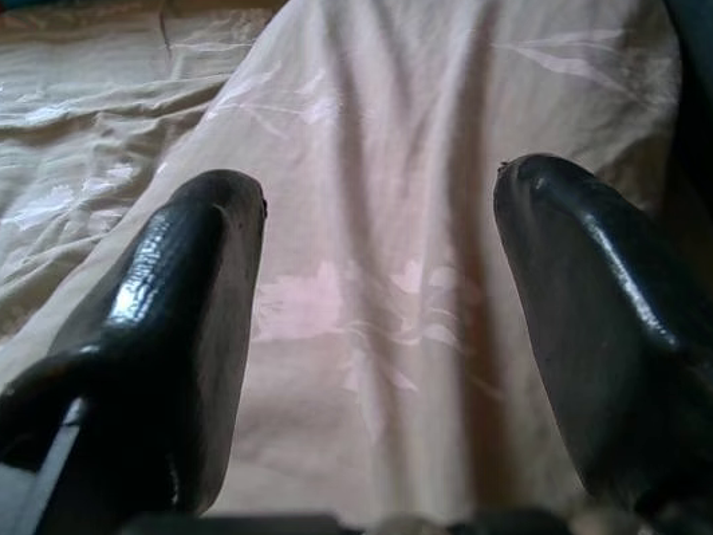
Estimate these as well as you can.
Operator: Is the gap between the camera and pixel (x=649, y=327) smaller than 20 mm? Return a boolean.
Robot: false
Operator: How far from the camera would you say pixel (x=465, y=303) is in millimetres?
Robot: 244 mm
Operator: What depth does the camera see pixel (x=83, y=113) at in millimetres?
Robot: 589 mm
